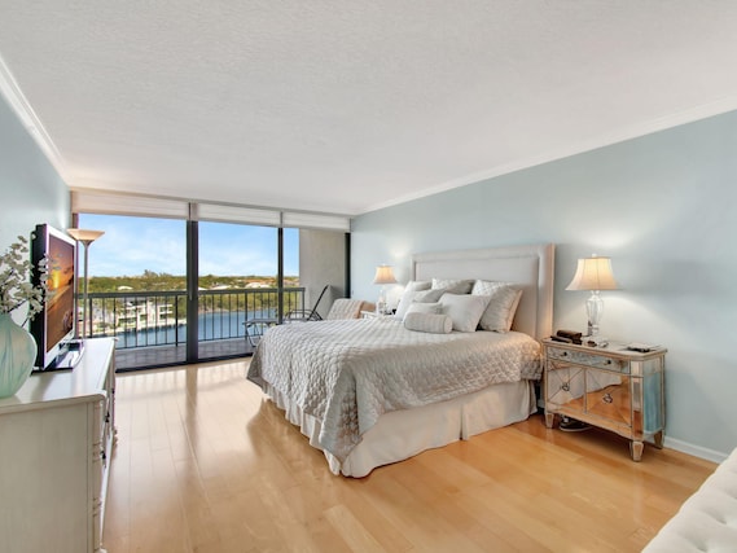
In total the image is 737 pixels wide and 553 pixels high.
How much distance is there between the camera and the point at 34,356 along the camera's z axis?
154 centimetres

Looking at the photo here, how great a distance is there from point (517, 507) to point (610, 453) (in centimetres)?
104

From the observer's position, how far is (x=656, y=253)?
2.57m

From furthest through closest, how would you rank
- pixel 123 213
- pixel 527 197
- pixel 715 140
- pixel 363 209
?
pixel 363 209 > pixel 123 213 > pixel 527 197 > pixel 715 140

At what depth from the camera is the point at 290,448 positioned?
264cm

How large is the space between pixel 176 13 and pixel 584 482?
3.20m

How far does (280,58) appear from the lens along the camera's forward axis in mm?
1901

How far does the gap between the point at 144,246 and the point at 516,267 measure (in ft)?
15.9

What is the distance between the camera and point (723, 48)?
175cm

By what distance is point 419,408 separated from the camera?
2.55m

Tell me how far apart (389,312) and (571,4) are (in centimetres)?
370

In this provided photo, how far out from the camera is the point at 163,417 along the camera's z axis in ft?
10.6

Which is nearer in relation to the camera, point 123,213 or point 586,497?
point 586,497

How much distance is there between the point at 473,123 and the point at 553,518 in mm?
2525

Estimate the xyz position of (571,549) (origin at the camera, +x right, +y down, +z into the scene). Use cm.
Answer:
(92, 124, 161)

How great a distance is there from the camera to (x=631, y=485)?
210 centimetres

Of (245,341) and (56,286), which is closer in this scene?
(56,286)

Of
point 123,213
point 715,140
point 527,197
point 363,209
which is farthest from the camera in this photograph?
point 363,209

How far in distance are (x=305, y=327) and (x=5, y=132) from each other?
2.35 m

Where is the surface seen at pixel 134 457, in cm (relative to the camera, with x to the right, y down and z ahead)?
(-158, 123, 255)

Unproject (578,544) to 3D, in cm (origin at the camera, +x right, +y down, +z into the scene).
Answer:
(97, 123, 164)

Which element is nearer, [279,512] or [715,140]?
[279,512]

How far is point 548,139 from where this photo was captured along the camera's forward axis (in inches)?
116
